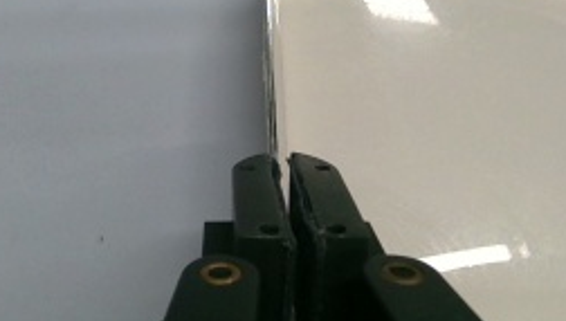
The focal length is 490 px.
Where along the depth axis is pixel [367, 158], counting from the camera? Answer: around 13.4 centimeters
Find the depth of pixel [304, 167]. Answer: around 9.6 centimeters
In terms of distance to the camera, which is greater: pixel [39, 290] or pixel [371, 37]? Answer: pixel [371, 37]
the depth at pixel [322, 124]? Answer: around 13.9 centimeters
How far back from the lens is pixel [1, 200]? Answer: around 11.6 centimeters
